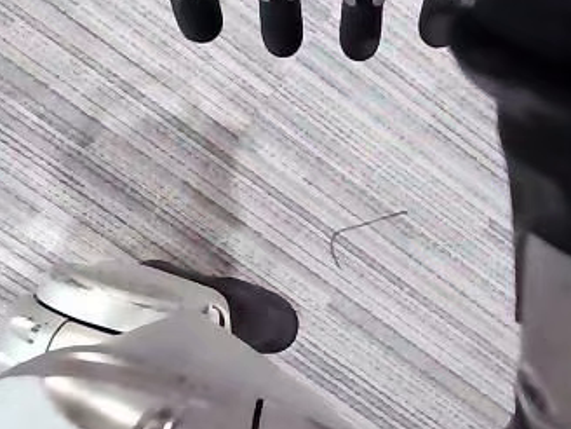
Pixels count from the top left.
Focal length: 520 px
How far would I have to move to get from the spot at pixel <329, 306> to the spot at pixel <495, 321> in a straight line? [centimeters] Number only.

19.8

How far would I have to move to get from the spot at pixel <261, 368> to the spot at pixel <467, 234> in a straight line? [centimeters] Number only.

45.2

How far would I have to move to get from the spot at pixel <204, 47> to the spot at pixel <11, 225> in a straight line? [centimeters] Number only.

26.7

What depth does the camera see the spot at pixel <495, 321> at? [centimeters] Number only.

60.6

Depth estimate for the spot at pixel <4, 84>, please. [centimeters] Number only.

56.1

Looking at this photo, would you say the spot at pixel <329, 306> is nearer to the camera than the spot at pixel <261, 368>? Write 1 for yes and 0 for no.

0

